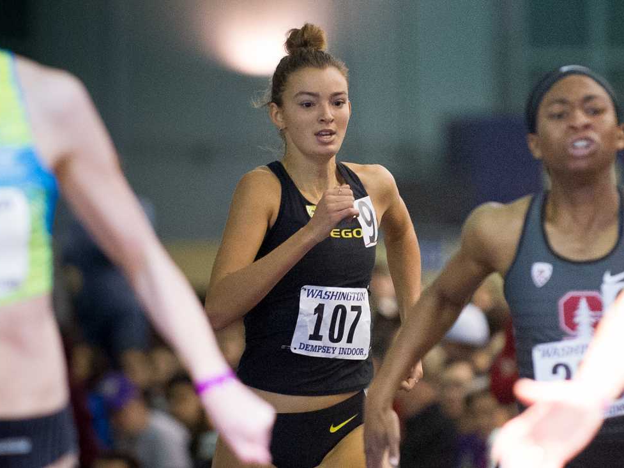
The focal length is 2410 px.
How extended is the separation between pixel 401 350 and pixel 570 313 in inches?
24.2

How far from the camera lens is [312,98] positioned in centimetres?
846

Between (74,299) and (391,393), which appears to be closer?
(391,393)

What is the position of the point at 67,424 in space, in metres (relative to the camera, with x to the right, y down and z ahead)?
(-0.54, 0.42, 5.28)

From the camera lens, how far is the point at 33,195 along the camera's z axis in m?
5.03

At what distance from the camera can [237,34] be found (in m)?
26.9

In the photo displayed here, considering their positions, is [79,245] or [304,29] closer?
[304,29]

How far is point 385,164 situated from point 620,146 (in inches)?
870

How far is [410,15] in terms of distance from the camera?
2929 cm

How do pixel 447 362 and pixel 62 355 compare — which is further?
pixel 447 362

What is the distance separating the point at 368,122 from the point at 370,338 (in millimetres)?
20895

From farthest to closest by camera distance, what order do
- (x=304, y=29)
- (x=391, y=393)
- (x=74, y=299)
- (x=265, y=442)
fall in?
(x=74, y=299), (x=304, y=29), (x=391, y=393), (x=265, y=442)

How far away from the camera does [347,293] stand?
829 cm

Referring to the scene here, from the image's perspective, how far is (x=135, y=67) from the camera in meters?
28.0

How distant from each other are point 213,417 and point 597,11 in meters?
25.8

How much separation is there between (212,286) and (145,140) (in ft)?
66.4

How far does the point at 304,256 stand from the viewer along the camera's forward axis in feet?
27.0

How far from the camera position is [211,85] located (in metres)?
28.5

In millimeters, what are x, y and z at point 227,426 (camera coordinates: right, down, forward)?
(-176, 400, 5020)

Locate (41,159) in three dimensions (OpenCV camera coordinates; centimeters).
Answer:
(-56, -16, 503)

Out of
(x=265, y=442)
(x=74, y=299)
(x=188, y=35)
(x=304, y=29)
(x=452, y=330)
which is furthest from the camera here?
(x=188, y=35)

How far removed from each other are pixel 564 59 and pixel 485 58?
1175mm

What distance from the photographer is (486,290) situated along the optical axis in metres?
18.7
